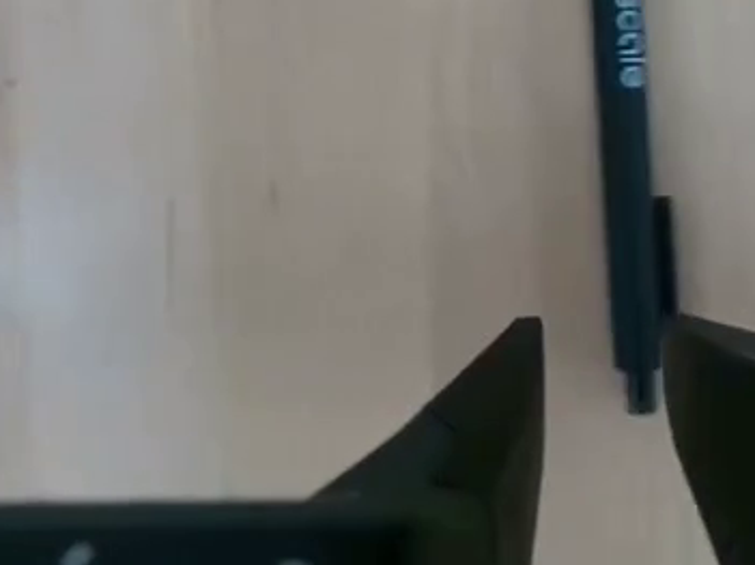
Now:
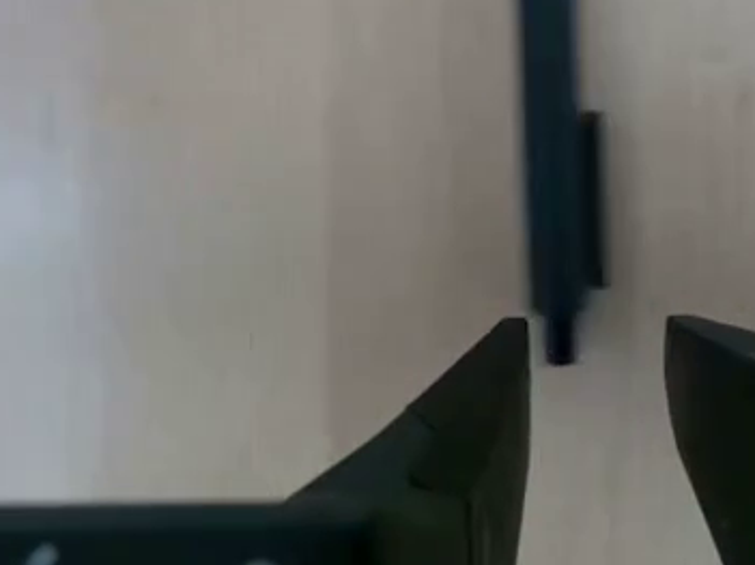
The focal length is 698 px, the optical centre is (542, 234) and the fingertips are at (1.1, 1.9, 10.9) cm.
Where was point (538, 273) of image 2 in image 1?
[619, 335]
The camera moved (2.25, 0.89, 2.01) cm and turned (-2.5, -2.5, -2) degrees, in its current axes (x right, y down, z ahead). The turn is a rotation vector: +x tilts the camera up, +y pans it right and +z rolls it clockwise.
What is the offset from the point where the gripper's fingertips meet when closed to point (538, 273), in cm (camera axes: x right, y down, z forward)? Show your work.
Match in image 1: (619, 335)
Lens distortion: small
With the camera's turn undone = (619, 335) rotated by (2.5, 2.5, 2) degrees = (646, 308)
Disparity in x = 646 - 538 = 108 px
Pixels from centre = 646 - 542 = 104 px
Depth = (focal length * move right - pixels from centre * move ahead) / disparity = (698 * 2.25 - 104 * 2.01) / 108 = (1570.5 - 209.04) / 108 = 1361.46 / 108 = 12.6 cm
Right of the camera = (x - centre x) * depth / focal length = (538 - 542) * 12.6 / 698 = -0.1 cm
Down from the camera = (y - centre y) * depth / focal length = (273 - 234) * 12.6 / 698 = 0.7 cm
From the fingertips = (right, down, depth) - fingertips = (-0.1, 0.7, 12.6) - (1.1, 1.9, 10.9) = (-1.2, -1.2, 1.7) cm
Would the fingertips close on that exact spot? no
